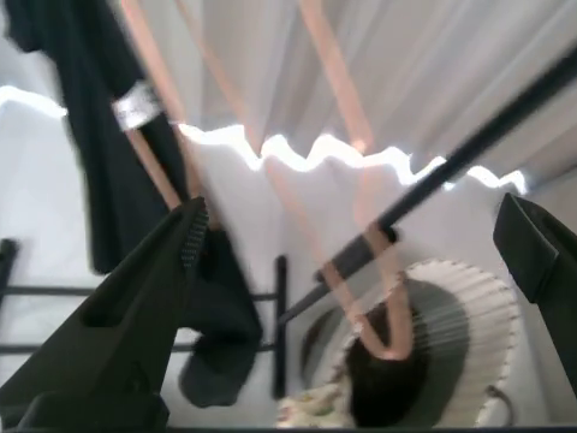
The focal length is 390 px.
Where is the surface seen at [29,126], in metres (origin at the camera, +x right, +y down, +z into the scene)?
(-0.744, -0.259, 1.182)

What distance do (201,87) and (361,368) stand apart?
0.926 metres

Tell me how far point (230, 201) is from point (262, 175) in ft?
0.484

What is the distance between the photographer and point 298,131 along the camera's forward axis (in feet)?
4.265

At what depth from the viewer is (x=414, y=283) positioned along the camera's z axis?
95.3 centimetres

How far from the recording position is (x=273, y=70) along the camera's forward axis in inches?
40.92

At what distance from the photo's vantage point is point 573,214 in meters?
1.194

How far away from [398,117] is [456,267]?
602mm

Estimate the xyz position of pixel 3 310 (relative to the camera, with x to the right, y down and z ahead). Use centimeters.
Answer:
(-69.3, 23.0, 100.3)

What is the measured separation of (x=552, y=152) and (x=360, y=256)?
116.9cm

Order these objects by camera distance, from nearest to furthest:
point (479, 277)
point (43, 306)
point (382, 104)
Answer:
point (479, 277)
point (43, 306)
point (382, 104)

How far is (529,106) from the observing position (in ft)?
0.905

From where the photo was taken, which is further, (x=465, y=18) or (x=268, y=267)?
(x=268, y=267)

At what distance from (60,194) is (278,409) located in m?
0.845

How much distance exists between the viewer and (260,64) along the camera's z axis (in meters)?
1.048

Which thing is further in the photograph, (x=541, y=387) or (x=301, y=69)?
(x=541, y=387)

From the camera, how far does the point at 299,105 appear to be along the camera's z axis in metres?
1.191

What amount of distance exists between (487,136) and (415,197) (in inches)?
4.72

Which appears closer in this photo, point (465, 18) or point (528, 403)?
point (465, 18)

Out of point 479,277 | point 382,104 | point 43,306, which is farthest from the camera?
point 382,104

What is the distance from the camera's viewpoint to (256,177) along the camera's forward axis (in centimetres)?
130.0

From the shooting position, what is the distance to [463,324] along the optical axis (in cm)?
95.2

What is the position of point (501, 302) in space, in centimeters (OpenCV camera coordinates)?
(49.5, 20.0, 85.7)
